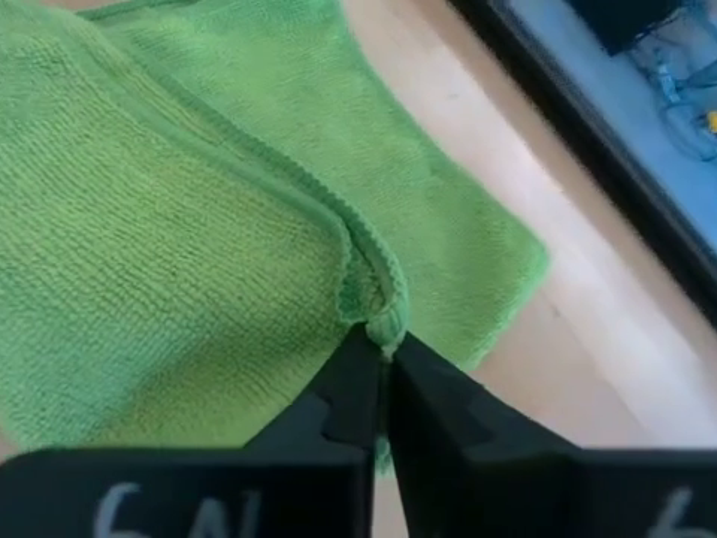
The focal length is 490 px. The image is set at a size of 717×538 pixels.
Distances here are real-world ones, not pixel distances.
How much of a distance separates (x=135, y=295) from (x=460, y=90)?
213 mm

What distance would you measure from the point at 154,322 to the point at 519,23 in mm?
290

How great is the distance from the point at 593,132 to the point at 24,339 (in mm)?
306

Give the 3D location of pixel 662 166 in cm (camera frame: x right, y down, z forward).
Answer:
(134.4, -45.3, 219.0)

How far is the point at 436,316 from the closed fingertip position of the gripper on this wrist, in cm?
7.9

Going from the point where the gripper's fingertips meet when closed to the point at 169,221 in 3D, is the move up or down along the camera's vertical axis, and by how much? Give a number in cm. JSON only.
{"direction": "up", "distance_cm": 3.4}

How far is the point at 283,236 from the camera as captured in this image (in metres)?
0.155

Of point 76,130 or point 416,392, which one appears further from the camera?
point 76,130

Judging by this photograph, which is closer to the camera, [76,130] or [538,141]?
[76,130]

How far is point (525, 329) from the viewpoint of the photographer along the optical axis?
21.7 centimetres

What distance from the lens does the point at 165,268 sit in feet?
0.460

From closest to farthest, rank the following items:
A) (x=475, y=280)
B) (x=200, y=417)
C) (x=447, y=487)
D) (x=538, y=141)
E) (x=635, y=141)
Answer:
(x=447, y=487) < (x=200, y=417) < (x=475, y=280) < (x=538, y=141) < (x=635, y=141)

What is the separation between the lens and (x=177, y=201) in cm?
15.3

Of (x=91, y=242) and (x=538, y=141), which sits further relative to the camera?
(x=538, y=141)

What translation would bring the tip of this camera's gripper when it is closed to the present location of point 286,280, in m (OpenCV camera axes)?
(-0.029, -0.016, 0.039)

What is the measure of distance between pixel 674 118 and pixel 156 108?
289.1 cm

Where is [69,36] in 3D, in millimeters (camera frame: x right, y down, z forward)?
(-98, -78, 159)

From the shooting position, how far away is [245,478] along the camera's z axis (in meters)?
0.035

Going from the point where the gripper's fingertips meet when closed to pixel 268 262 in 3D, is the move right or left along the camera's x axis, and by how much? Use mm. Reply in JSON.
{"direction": "left", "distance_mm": 35}

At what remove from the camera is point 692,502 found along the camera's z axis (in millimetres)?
37

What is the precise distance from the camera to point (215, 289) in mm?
142

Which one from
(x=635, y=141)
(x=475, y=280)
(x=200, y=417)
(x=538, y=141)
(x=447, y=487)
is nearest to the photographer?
(x=447, y=487)

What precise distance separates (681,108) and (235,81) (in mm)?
2997

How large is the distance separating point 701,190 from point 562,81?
242.5 centimetres

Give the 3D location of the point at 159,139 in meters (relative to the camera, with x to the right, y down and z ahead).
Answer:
(-0.067, -0.043, 0.160)

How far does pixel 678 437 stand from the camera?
0.756ft

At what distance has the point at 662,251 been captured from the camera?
284 millimetres
